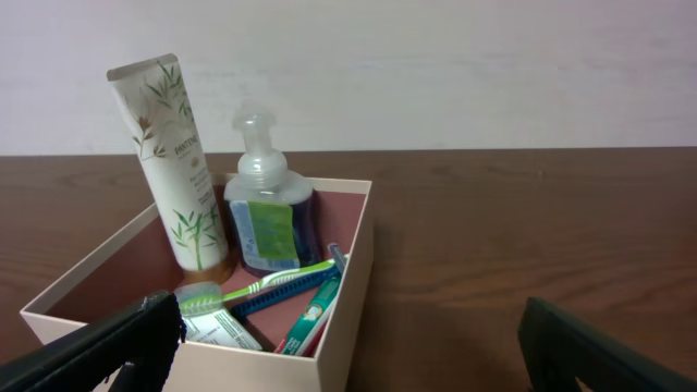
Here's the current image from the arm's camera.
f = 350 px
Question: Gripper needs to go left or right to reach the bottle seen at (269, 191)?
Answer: Left

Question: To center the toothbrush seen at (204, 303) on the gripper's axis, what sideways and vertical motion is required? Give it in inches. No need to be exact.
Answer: Left by 4 in, down by 5 in

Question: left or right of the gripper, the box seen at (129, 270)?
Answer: Left

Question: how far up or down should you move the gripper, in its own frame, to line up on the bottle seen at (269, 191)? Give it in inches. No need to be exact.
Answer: Down by 2 in

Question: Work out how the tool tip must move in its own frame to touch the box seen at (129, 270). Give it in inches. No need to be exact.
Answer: Left by 7 in, down by 4 in, forward by 6 in

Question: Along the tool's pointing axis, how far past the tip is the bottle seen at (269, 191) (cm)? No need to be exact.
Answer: About 20 cm

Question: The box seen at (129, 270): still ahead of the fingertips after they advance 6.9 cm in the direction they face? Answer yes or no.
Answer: Yes

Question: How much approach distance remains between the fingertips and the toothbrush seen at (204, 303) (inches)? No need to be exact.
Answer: About 6 in

